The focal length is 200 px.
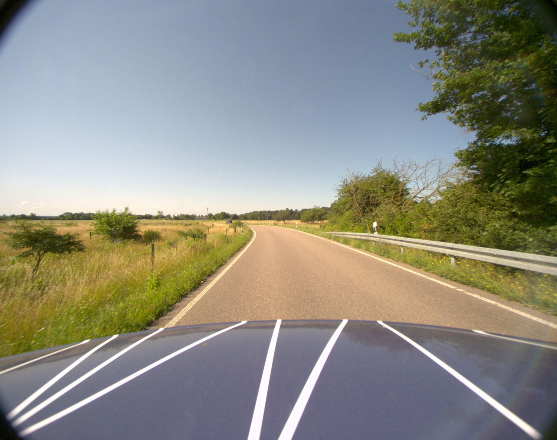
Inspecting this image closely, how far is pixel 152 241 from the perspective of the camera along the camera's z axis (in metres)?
19.5

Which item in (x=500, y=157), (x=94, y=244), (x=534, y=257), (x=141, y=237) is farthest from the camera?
(x=141, y=237)

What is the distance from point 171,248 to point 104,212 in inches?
308

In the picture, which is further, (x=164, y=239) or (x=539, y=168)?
(x=164, y=239)

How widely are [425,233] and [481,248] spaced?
8.54 feet

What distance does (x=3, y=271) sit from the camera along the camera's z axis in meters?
7.63

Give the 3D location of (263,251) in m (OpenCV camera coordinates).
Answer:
(-0.83, 1.56, 10.26)

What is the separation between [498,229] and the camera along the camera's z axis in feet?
18.2

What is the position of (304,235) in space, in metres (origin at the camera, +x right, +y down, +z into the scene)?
(2.42, 1.31, 18.81)

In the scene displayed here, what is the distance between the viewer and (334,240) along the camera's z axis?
12976 mm

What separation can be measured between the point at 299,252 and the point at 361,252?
290 cm

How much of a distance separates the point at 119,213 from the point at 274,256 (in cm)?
1797

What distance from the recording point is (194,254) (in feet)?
32.8

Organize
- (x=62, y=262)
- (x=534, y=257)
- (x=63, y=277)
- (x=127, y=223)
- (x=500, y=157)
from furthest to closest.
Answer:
1. (x=127, y=223)
2. (x=62, y=262)
3. (x=63, y=277)
4. (x=500, y=157)
5. (x=534, y=257)

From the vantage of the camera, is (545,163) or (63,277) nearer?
(545,163)

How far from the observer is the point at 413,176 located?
12291 mm

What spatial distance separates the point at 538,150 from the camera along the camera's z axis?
474 cm

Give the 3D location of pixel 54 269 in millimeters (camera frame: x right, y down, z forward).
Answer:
(-10108, 2098, 8779)

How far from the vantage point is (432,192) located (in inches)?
442

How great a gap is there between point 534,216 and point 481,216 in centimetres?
163

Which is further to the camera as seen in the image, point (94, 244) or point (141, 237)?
point (141, 237)

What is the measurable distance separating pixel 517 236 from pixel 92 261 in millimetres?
18218

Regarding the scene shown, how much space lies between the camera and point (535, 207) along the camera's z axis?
4.95 meters
